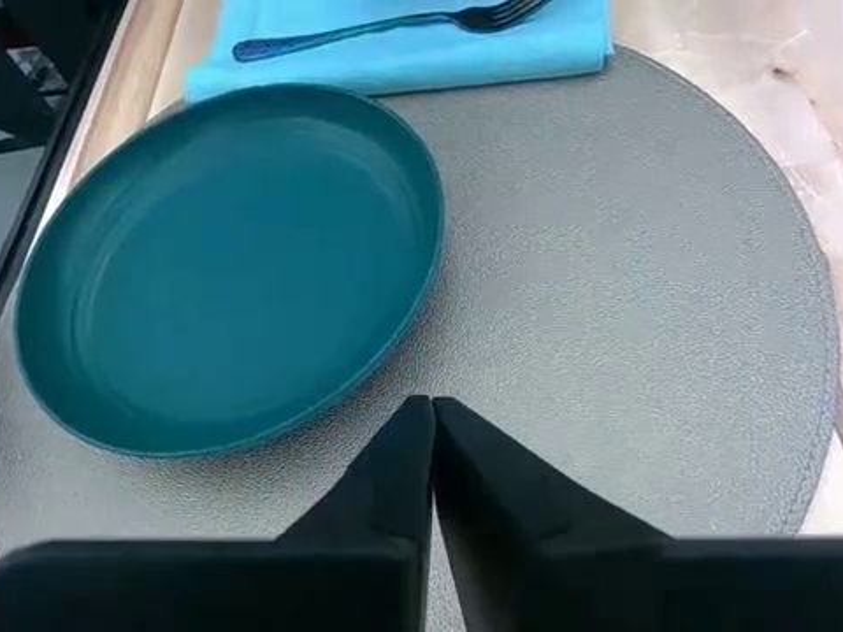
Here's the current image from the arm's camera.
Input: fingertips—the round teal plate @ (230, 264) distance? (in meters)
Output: 0.187m
